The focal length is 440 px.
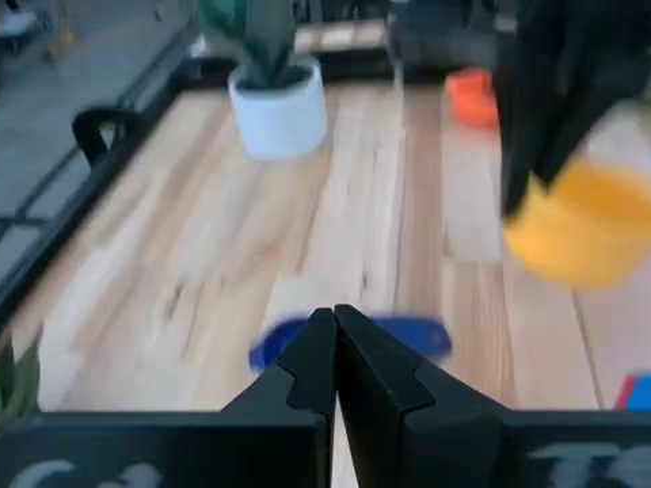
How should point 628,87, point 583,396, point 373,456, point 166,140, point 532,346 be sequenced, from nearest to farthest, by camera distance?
point 373,456 → point 628,87 → point 583,396 → point 532,346 → point 166,140

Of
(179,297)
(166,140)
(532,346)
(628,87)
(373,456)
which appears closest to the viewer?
(373,456)

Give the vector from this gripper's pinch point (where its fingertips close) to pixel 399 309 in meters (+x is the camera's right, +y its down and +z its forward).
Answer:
(0.052, 0.028, 0.219)

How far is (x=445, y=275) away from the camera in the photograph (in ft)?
1.135

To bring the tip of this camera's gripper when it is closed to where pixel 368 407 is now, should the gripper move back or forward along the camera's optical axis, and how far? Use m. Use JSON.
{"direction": "back", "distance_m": 0.034}

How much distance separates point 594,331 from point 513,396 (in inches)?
2.99

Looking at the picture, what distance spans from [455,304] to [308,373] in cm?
27.6

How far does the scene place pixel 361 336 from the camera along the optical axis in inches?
3.43

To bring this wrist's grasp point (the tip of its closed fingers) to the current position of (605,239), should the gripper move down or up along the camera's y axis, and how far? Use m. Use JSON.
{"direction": "up", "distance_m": 0.023}

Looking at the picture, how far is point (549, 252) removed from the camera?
0.239 metres

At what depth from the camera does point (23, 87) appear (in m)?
3.011

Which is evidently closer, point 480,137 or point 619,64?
point 619,64

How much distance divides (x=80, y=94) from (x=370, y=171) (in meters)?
3.022

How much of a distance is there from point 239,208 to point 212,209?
0.093 ft

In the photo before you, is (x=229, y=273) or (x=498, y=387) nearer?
(x=498, y=387)

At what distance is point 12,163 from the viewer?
90.05 inches

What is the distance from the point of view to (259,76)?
437mm

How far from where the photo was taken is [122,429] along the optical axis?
34mm

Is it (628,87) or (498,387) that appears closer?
(628,87)

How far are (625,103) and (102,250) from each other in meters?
0.413

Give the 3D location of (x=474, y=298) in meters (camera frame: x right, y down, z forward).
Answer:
(0.107, 0.040, 0.329)

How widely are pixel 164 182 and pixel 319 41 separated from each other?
36.0 cm

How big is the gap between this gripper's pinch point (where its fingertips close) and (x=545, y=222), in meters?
0.170

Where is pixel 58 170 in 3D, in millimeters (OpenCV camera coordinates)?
(-1390, -386, 2179)

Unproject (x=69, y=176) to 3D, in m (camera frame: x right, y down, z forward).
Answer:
(-1.290, -0.339, 2.112)

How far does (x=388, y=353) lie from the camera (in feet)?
0.258

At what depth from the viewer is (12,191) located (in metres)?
2.091
